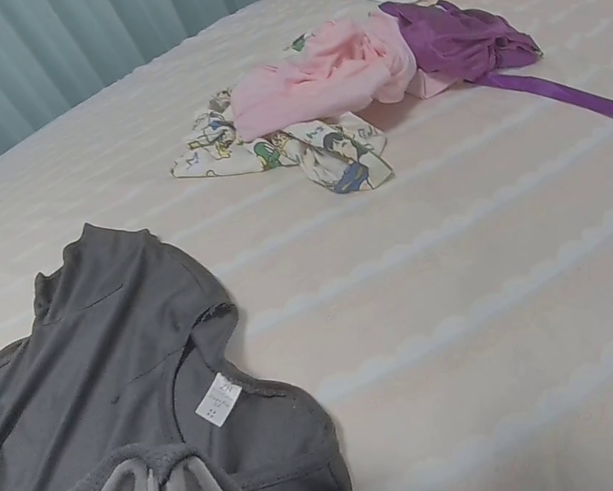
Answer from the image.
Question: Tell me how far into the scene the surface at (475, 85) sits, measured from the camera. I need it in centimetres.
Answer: About 46.5 centimetres.

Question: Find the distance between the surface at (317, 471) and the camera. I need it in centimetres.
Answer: It's about 20.4 centimetres away.

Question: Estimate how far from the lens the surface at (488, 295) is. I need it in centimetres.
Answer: Maybe 27.6 centimetres.

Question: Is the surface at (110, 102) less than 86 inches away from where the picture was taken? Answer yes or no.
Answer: Yes

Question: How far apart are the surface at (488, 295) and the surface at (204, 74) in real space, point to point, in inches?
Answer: Somewhere around 29.9 inches.

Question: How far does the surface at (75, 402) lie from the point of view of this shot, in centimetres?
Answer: Roughly 26.1 centimetres from the viewpoint.

